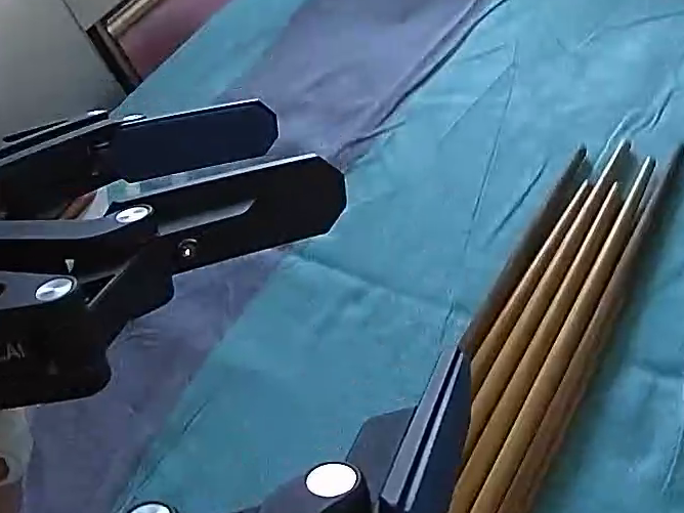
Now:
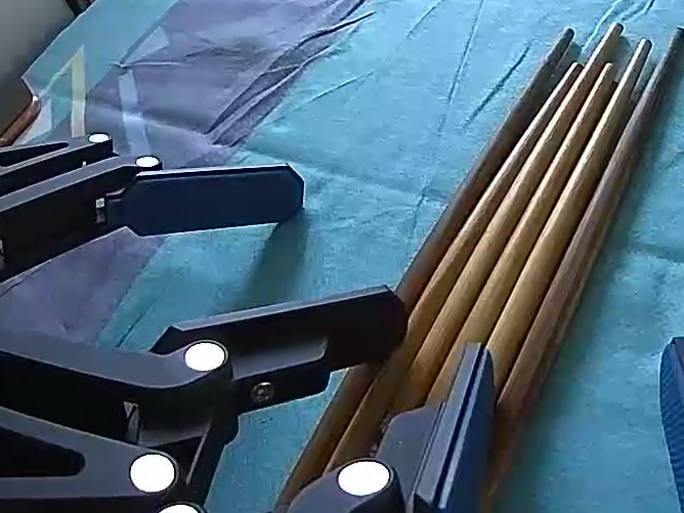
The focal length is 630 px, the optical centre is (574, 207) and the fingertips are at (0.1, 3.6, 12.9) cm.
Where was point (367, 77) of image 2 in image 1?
[400, 188]
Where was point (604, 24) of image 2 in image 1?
[614, 139]
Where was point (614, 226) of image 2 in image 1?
[612, 341]
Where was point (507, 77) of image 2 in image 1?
[526, 194]
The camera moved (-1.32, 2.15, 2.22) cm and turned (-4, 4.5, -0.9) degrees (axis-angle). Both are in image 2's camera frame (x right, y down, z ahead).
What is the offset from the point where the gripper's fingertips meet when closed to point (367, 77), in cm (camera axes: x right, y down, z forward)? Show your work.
Match in image 1: (400, 188)
Lens distortion: too large to triangulate
Depth ≈ 21.5 cm
Right of the camera ≈ -7.5 cm
Down from the camera ≈ -4.7 cm
Offset = (right, down, depth) − fingertips = (-7.5, -4.7, 21.5) − (0.1, 3.6, 12.9) = (-7.6, -8.3, 8.6) cm
Between the fingers? no
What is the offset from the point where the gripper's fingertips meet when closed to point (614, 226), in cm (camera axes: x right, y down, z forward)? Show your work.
Match in image 1: (612, 341)
Lens distortion: small
With the camera's turn undone = (612, 341) rotated by (4, -4.5, 0.9) degrees = (561, 296)
Parallax in y = 296 − 226 = 70 px
Pixels from centre = 296 − 207 = 89 px
Depth = (focal length × move down − pixels from centre × move ahead) ÷ parallax = (630 × 2.15 − 89 × 2.22) ÷ 70 = (1354.5 − 197.58) ÷ 70 = 1156.92 ÷ 70 = 16.5 cm
Right of the camera = (x − centre x) × depth ÷ focal length = (614 − 574) × 16.5 ÷ 630 = 1.0 cm
Down from the camera = (y − centre y) × depth ÷ focal length = (226 − 207) × 16.5 ÷ 630 = 0.5 cm
Offset = (right, down, depth) − fingertips = (1.0, 0.5, 16.5) − (0.1, 3.6, 12.9) = (0.9, -3.1, 3.6) cm
Between the fingers? no
